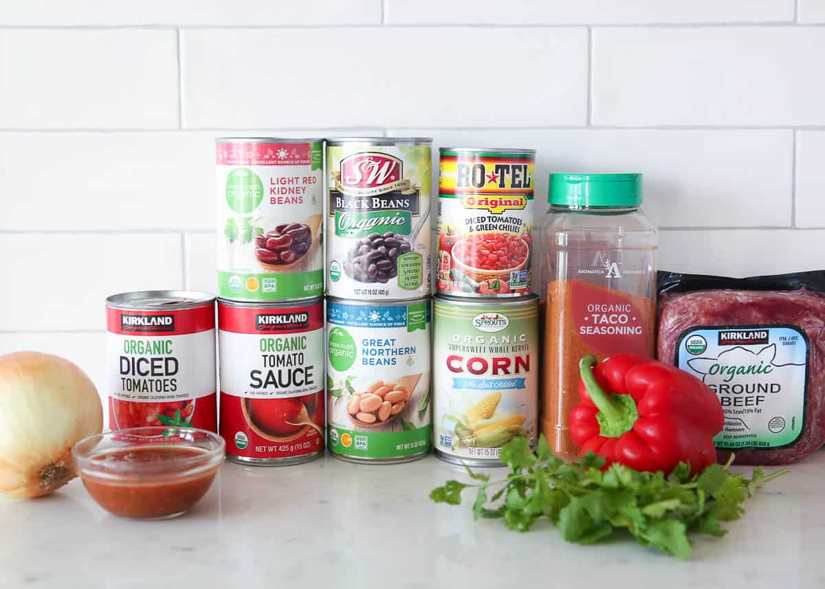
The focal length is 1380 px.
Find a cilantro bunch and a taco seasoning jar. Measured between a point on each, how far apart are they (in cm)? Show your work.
Cilantro bunch: at (608, 498), depth ≈ 81.7 cm
Taco seasoning jar: at (592, 285), depth ≈ 95.5 cm
Offset across the image ≈ 12.7 cm
Depth offset = 95.5 - 81.7 = 13.8 cm
Distance = √(offset across the image² + depth offset²) = √(12.7² + 13.8²) = 18.8 cm
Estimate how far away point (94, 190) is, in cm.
103.7
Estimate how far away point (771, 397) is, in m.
0.955
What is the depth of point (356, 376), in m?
0.954
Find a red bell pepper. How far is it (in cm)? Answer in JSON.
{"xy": [644, 415], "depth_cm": 88.4}
